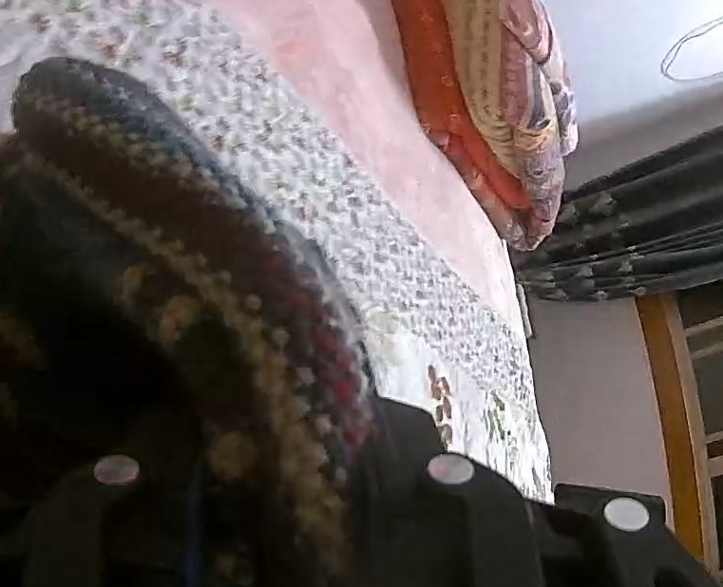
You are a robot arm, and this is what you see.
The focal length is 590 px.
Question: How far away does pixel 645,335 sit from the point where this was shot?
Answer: I'd estimate 2605 mm.

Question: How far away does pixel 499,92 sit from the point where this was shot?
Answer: I'd estimate 841 mm.

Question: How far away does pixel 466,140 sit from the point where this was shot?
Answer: I'd estimate 952 mm.

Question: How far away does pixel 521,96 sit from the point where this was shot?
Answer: I'd estimate 833 mm.

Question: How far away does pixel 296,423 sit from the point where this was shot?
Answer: I'd estimate 86 mm.

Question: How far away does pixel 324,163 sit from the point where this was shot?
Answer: I'd estimate 511 mm.

